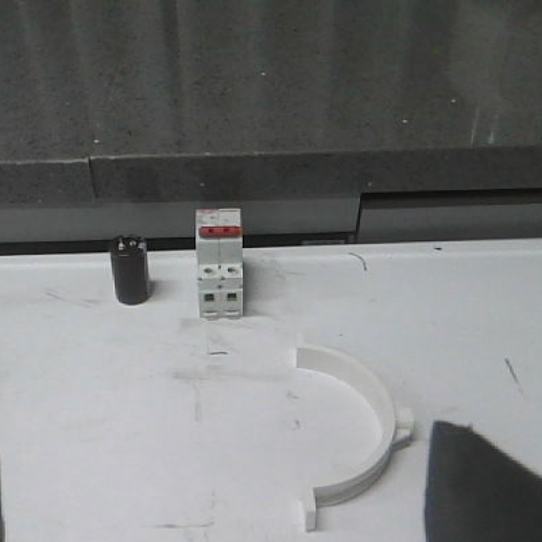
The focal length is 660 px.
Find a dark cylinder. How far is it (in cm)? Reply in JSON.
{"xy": [127, 250], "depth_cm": 51.2}
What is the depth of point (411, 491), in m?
0.402
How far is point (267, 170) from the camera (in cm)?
53.5
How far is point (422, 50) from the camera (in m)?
0.674
